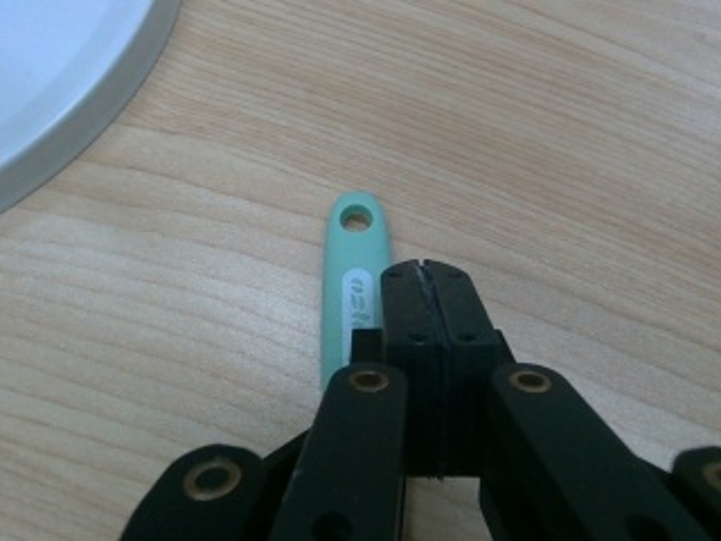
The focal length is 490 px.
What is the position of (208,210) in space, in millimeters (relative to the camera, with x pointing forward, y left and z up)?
(131, 40, 16)

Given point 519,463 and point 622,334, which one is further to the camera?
point 622,334

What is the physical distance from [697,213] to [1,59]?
7.66 inches

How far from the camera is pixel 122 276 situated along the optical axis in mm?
125

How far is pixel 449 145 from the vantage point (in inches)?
5.34

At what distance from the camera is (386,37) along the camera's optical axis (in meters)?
0.150

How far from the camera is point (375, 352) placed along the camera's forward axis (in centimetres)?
8.4

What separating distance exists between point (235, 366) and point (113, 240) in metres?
0.047

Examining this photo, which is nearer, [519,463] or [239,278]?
[519,463]

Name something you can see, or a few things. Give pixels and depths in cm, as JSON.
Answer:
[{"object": "mint-green handle", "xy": [350, 280], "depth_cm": 10.3}]

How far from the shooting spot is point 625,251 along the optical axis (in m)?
0.123

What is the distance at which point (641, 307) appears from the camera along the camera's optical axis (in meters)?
0.118

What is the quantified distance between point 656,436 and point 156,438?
0.370 feet

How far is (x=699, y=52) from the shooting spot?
0.146 metres

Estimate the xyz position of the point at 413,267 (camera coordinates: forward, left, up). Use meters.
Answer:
(0.098, -0.011, 0.001)

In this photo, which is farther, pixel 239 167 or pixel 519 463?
pixel 239 167

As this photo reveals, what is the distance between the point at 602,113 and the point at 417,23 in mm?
62

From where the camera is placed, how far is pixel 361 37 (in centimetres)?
15.0
